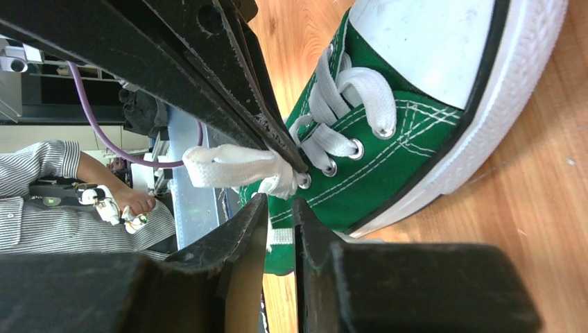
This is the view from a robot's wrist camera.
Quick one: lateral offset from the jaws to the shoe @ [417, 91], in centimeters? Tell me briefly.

Taken left-right from the claw, the shoe @ [417, 91] is located 5.3cm right.

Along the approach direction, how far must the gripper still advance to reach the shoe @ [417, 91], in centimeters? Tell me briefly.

The approach depth from the fingertips to the shoe @ [417, 91] is about 0.9cm.

